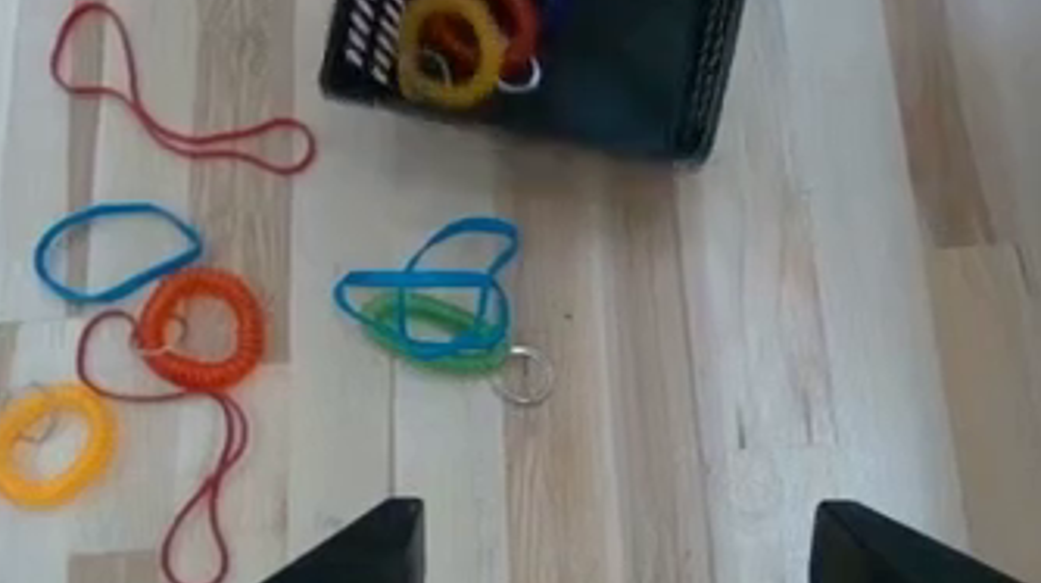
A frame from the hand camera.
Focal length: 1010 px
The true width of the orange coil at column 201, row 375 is 5.4 cm.
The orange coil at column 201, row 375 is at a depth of 41.4 cm.
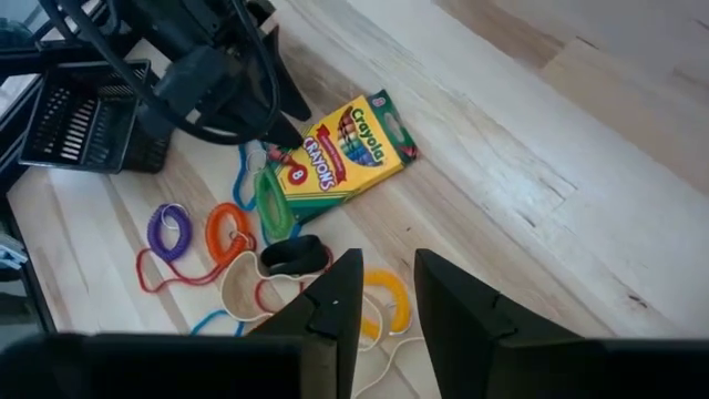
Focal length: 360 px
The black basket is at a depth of 41.6 cm.
